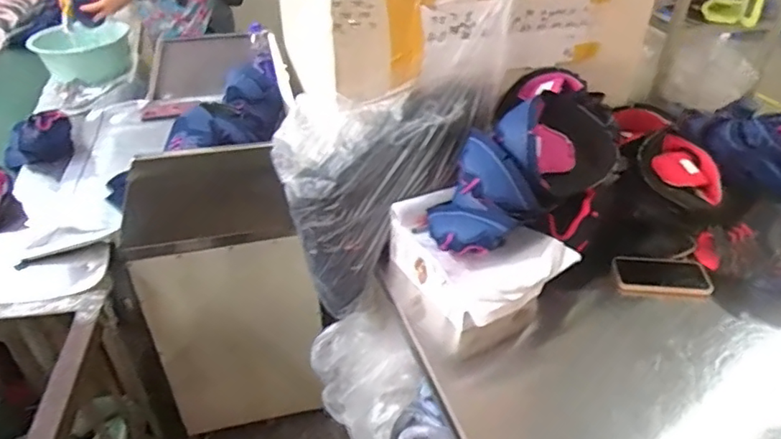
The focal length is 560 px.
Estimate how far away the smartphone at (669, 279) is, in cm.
103.0
